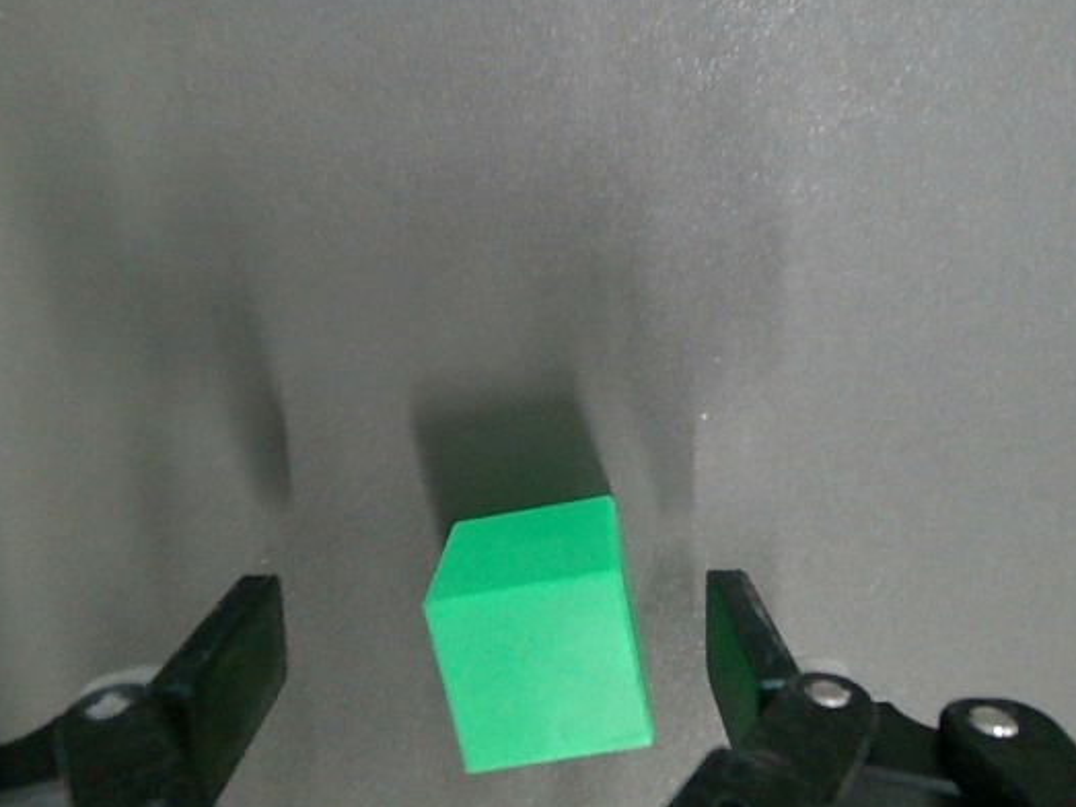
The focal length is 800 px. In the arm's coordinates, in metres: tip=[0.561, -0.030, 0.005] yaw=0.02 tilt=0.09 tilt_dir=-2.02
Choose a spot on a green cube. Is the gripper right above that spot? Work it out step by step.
Green cube: pixel (542, 635)
Spot straight below the gripper: (497, 631)
Error right in the image ≈ 0.011 m
Error up in the image ≈ 0.015 m
Image right, in the arm's axes = (cos(yaw), sin(yaw)) = (cos(0.02), sin(0.02)) = (1.000, 0.020)
Image up, in the arm's axes = (-sin(yaw), cos(yaw)) = (-0.020, 1.000)
Move = error right × image right + error up × image up = 0.011 × (1.000, 0.020) + 0.015 × (-0.020, 1.000) = (0.011, 0.015) m
New position = tip + move = (0.561, -0.030) + (0.011, 0.015) = (0.572, -0.015) m
Distance to move = √(0.011² + 0.015²) = 0.019 m
Lined up (within 0.02 m)? 0.019 < 0.02, so yes
